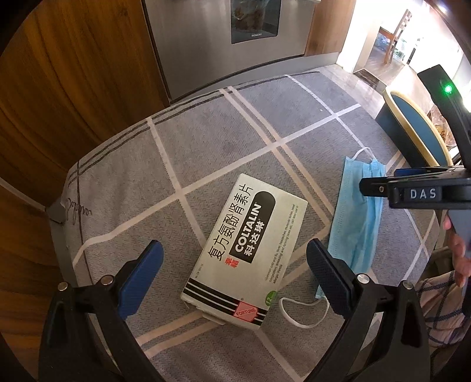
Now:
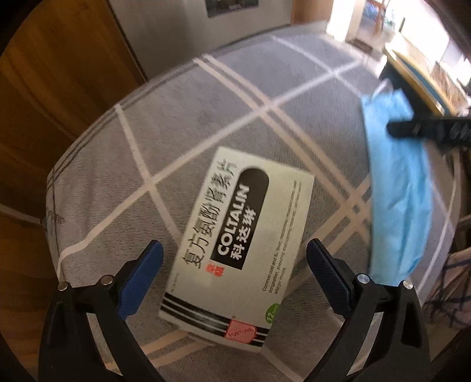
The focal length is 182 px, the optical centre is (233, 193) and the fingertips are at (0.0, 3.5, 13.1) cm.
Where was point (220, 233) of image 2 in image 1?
[237, 236]
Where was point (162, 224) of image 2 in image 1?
[189, 226]
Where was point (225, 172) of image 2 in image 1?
[244, 193]
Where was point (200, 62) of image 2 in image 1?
[225, 93]
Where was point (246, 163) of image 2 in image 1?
[260, 188]
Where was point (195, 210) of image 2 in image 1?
[220, 218]
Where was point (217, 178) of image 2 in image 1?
[238, 197]
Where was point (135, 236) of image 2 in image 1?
[164, 234]
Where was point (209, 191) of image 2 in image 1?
[232, 205]
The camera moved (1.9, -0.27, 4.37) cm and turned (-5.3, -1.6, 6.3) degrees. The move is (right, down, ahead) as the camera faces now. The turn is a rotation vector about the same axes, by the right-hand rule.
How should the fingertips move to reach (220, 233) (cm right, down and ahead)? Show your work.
Match in image 1: (237, 236)
Lens distortion: small
Without the rotation = (237, 236) rotated by (5.3, 1.6, -6.3) degrees = (246, 218)
Parallax in x = 246 - 220 = 26 px
Pixels from centre = 246 - 233 = 13 px
Depth = (focal length · move right - pixels from centre · move ahead) / parallax = (182 · 1.9 - 13 · 4.37) / 26 = (345.8 - 56.81) / 26 = 288.99 / 26 = 11.1 cm
Right of the camera = (x - centre x) · depth / focal length = (220 - 233) · 11.1 / 182 = -0.8 cm
Down from the camera = (y - centre y) · depth / focal length = (233 - 193) · 11.1 / 182 = 2.4 cm
Offset = (right, down, depth) - fingertips = (-0.8, 2.4, 11.1) - (0.0, 3.5, 13.1) = (-0.8, -1.1, -2.0) cm
Between the fingers? maybe
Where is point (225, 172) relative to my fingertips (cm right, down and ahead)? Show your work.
Match in image 1: (244, 193)
Lens distortion: small
Without the rotation = (244, 193) rotated by (5.3, 1.6, -6.3) degrees = (248, 175)
Parallax in x = 248 - 225 = 23 px
Pixels from centre = 248 - 233 = 15 px
Depth = (focal length · move right - pixels from centre · move ahead) / parallax = (182 · 1.9 - 15 · 4.37) / 23 = (345.8 - 65.55) / 23 = 280.25 / 23 = 12.2 cm
Right of the camera = (x - centre x) · depth / focal length = (225 - 233) · 12.2 / 182 = -0.5 cm
Down from the camera = (y - centre y) · depth / focal length = (172 - 193) · 12.2 / 182 = -1.4 cm
Offset = (right, down, depth) - fingertips = (-0.5, -1.4, 12.2) - (0.0, 3.5, 13.1) = (-0.5, -4.9, -0.9) cm
Between the fingers? no
